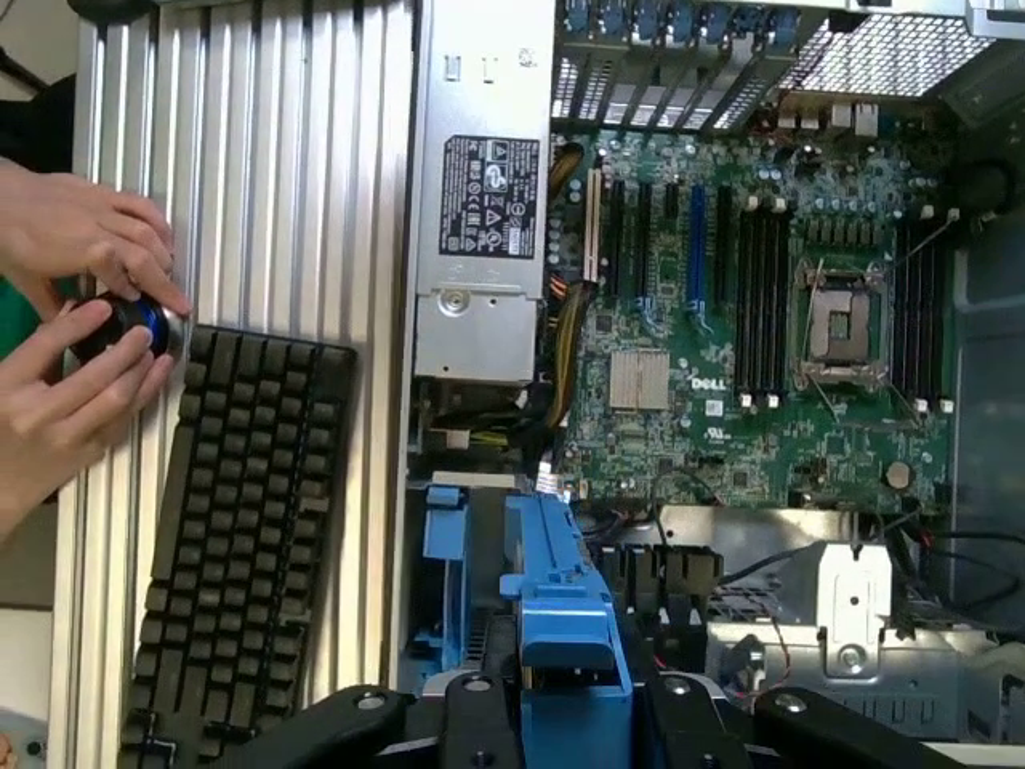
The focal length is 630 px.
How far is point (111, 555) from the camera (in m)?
0.494
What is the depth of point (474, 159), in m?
0.335
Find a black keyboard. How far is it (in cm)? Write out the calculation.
Position in the image: (250, 492)
Edges: (158, 544), (315, 572)
Size in the image = √((315 - 158)² + (572 - 544)²) = 159 px
True size ≈ 11.9 cm
Distance from the camera = focal length · true size / size in the image = 630 · 11.9 / 159 = 47.2 cm
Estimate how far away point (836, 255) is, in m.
0.488
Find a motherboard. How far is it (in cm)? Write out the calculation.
Position in the image: (766, 353)
Edges: (748, 506), (754, 137)
Size in the image = √((754 - 748)² + (506 - 137)²) = 369 px
True size ≈ 28.6 cm
Distance from the camera = focal length · true size / size in the image = 630 · 28.6 / 369 = 48.8 cm
